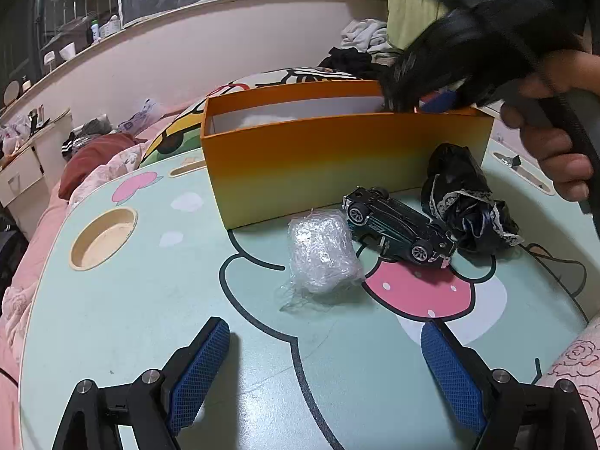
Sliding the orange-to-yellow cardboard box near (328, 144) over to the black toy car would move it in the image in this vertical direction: down.
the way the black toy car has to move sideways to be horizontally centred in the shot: left.
